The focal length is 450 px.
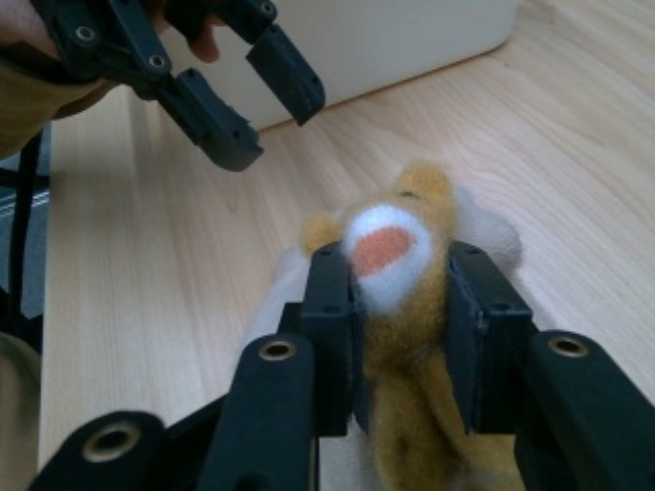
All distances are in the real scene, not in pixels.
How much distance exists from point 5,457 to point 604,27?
0.494 metres

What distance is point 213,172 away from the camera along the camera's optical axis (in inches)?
12.54

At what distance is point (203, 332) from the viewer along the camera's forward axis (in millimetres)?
245

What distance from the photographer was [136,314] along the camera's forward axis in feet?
0.855

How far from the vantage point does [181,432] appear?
63 mm

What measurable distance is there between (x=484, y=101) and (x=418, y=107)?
4.7 cm

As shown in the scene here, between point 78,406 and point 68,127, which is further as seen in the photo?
point 68,127

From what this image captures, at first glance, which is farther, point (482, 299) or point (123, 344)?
point (123, 344)

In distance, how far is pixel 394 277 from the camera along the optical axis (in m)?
0.084

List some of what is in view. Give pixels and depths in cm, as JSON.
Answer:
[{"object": "pale wall", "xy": [385, 35], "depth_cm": 30.1}]

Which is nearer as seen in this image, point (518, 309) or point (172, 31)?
point (518, 309)

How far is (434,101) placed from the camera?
0.320 m

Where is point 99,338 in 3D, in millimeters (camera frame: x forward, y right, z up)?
(256, -126, -52)

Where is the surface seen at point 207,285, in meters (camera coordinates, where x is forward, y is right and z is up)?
(0.263, -0.069, -0.023)

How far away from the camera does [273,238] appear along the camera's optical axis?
27.4 centimetres

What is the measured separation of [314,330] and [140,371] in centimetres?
20.0

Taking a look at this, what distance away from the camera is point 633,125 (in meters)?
0.273

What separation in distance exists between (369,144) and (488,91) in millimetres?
99
